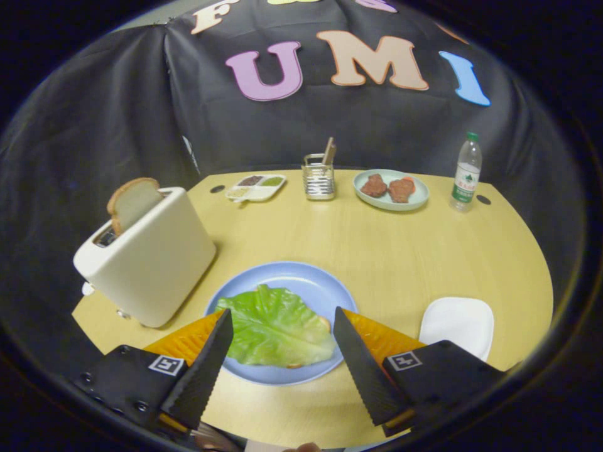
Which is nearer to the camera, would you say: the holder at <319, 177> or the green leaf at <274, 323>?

That would be the green leaf.

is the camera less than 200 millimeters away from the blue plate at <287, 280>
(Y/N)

N

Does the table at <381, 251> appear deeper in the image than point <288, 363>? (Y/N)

Y

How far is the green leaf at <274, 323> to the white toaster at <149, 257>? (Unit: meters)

The distance is about 0.200 meters.

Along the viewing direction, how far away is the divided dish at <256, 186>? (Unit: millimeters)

Roughly 626 millimeters.

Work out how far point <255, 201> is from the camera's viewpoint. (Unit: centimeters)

It's 56.8 centimeters away.

